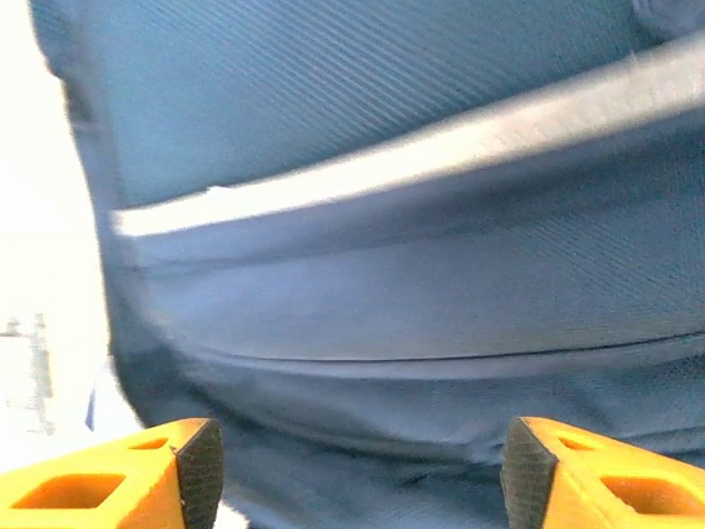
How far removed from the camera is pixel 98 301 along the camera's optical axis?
30.0 centimetres

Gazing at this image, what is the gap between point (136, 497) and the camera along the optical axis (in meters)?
0.065

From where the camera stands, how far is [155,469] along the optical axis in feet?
0.235

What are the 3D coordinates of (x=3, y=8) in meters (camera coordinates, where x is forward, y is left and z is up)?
(0.332, 0.229, 0.168)

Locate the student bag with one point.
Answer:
(439,248)

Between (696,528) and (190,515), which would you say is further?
(190,515)

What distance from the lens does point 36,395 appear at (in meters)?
0.343

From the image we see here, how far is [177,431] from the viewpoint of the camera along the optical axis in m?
0.085

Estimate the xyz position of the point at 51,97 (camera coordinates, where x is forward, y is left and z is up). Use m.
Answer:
(0.311, 0.185, 0.102)

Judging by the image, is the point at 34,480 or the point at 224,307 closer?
the point at 34,480

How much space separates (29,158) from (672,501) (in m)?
0.378

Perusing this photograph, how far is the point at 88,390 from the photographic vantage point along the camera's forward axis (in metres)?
0.312

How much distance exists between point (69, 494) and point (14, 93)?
0.349 m

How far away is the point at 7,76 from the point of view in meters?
0.336

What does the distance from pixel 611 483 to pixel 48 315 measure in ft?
1.144

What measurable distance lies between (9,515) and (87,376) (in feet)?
0.924

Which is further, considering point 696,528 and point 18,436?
point 18,436

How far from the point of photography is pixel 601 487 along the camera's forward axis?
0.067m
